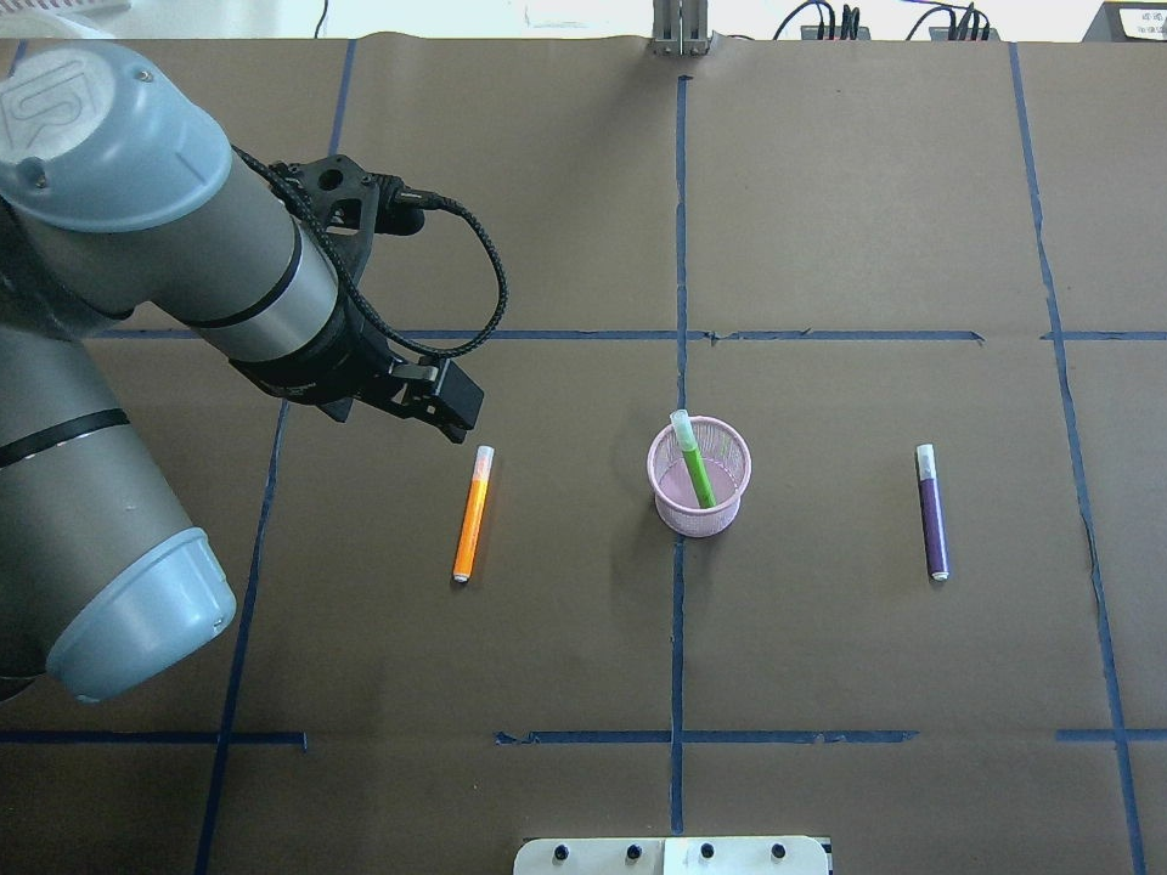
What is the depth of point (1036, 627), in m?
0.794
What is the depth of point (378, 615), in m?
0.791
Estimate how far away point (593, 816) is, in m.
0.734
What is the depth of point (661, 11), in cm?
97.1
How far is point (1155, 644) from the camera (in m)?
0.790
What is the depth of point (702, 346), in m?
0.894
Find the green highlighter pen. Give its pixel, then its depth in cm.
(681, 423), 75.4 cm
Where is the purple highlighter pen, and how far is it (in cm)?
(934, 520), 81.6 cm
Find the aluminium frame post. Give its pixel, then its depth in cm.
(680, 27), 99.2 cm
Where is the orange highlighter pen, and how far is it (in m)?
(483, 463), 0.841 m
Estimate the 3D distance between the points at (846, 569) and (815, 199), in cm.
42.2
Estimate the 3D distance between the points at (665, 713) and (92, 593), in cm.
50.4
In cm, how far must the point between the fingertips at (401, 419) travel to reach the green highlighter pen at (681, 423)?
24.2
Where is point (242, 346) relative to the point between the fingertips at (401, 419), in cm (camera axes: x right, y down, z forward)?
-1.3, -3.3, -19.1
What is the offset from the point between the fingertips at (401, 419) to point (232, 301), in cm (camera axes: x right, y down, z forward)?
0.0, -5.0, -22.4
